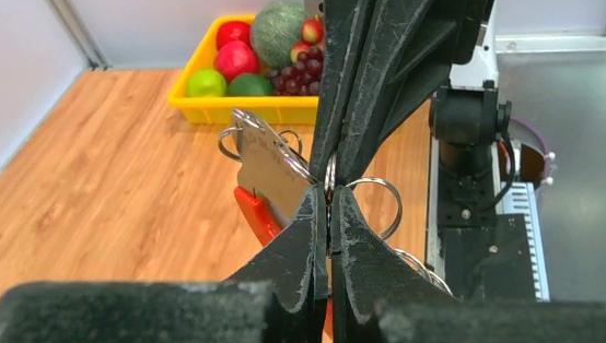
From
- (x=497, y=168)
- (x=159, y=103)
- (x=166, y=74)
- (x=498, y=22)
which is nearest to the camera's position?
(x=497, y=168)

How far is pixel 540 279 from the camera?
505mm

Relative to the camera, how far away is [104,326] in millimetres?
33

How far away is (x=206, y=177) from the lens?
71.7cm

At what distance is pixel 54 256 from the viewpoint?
677mm

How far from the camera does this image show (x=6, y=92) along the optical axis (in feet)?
2.784

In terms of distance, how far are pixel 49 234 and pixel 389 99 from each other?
68.4 cm

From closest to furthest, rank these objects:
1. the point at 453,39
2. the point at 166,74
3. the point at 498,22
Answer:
the point at 453,39 < the point at 498,22 < the point at 166,74

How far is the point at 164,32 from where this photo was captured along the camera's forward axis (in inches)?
37.83

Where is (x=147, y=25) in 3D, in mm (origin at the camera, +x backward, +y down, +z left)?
(-956, -296, 313)

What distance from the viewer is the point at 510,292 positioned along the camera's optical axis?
50.3 centimetres

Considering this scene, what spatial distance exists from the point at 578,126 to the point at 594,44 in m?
0.201

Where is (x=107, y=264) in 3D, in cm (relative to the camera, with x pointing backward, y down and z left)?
(-64.8, 12.2, 25.6)

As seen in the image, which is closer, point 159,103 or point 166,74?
point 159,103

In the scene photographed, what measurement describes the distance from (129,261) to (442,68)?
0.562 metres

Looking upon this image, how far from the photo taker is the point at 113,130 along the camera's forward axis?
0.840 metres

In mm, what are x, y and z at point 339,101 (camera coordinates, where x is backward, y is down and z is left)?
(-148, -22, -12)

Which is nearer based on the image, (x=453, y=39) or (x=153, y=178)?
(x=453, y=39)

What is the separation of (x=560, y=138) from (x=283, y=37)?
44.1 cm

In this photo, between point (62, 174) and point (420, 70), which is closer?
point (420, 70)

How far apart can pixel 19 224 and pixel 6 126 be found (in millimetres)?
221

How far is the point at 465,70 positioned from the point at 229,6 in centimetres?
53.7

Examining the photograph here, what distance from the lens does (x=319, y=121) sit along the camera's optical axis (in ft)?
0.495
